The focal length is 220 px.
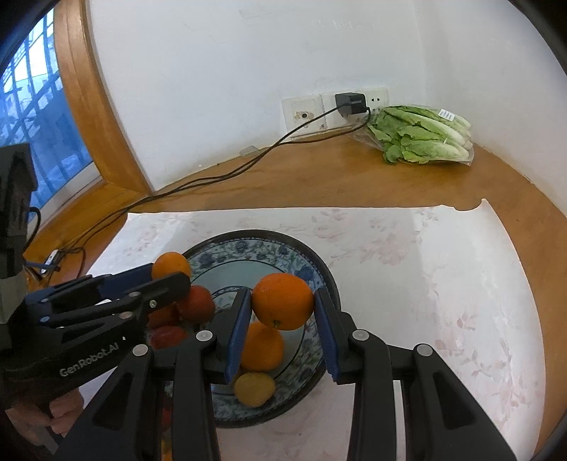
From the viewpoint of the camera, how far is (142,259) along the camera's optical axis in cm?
25.1

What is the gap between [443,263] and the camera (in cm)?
15.6

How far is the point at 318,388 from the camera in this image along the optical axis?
118mm

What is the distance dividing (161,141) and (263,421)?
472 mm

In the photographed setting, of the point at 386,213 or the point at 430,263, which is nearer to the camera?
the point at 430,263

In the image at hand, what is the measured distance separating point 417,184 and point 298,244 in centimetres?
20.1

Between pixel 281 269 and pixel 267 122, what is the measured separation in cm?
34.6

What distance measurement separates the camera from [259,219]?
0.263 metres

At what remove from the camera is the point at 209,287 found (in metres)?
0.189

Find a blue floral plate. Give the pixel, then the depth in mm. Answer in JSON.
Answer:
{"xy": [269, 244], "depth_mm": 202}

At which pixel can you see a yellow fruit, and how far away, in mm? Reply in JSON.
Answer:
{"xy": [254, 388], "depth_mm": 103}

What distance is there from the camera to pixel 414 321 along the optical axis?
5.17 inches

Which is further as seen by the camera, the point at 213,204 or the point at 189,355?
the point at 213,204

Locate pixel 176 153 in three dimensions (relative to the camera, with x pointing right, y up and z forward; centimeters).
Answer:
(-22.4, 17.9, 39.3)

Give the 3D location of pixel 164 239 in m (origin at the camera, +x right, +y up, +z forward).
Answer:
(-0.167, -0.002, 0.275)

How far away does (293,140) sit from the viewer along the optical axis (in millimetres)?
437

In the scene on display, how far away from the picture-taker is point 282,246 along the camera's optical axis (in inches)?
7.70

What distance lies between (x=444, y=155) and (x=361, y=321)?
0.960 feet

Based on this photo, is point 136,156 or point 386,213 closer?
point 386,213
